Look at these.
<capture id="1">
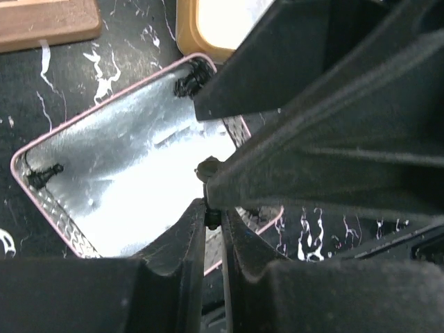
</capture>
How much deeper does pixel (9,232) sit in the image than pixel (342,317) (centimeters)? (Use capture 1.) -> About 22.1 cm
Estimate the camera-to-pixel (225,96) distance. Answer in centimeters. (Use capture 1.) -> About 14.8 cm
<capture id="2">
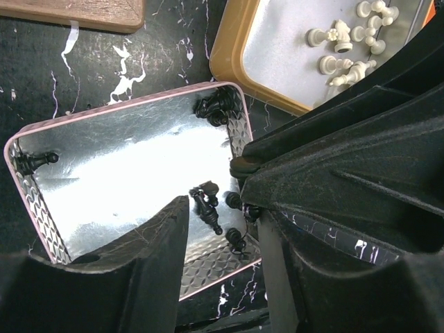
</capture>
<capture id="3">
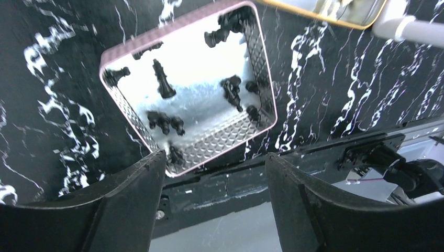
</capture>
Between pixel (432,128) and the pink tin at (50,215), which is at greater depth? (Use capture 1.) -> The pink tin at (50,215)
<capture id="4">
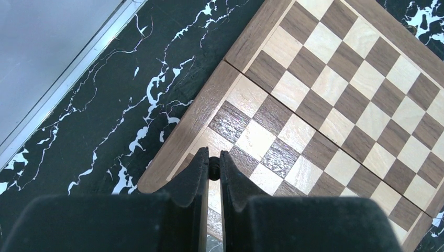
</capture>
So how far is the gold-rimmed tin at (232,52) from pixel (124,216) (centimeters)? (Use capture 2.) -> About 16.9 cm
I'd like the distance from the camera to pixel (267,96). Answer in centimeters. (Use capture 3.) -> About 31.9 cm
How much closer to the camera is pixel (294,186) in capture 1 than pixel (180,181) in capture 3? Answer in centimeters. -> 29.7 cm
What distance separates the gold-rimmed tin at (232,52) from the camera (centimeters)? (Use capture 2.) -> About 23.3 cm
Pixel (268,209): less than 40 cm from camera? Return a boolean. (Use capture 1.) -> True
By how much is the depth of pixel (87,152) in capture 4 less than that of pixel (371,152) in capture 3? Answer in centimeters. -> 32.1 cm
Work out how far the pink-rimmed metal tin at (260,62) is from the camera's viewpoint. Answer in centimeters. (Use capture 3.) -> About 28.8 cm
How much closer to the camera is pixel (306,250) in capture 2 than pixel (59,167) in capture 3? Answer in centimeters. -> 21.6 cm
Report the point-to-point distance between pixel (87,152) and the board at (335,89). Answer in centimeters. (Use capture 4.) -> About 25.5 cm
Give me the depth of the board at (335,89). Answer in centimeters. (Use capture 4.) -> About 22.6 cm
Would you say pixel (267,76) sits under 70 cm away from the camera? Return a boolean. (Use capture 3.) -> True
